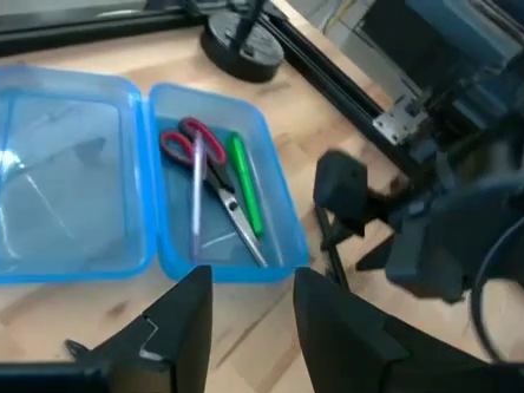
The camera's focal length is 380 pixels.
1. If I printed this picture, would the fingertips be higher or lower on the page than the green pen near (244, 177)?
lower
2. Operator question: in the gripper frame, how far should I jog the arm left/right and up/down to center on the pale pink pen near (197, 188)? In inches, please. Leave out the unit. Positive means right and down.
[-1.3, 1.8]
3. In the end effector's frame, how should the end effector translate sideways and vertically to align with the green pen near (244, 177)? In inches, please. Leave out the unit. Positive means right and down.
[0.7, 1.9]
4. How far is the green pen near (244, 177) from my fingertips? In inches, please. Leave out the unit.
12.4
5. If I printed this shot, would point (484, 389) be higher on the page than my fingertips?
no
